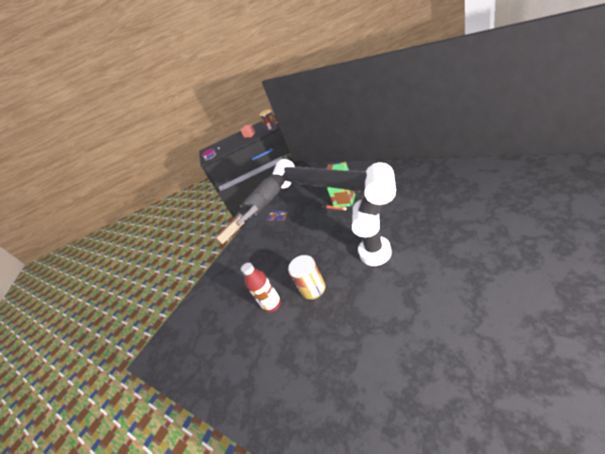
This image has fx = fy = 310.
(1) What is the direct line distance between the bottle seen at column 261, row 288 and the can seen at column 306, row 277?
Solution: ~12.7 cm.
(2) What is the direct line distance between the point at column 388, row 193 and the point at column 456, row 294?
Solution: ~29.4 cm.
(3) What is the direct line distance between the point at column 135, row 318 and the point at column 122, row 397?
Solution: ~61.2 cm.
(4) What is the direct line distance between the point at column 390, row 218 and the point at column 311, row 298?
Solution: ~37.4 cm.
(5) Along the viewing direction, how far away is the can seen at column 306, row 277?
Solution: ~81.5 cm.
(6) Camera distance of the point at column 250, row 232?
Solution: ~121.8 cm.
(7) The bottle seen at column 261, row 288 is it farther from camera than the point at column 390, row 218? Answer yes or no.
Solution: No.
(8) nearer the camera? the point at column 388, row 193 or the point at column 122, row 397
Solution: The point at column 388, row 193.
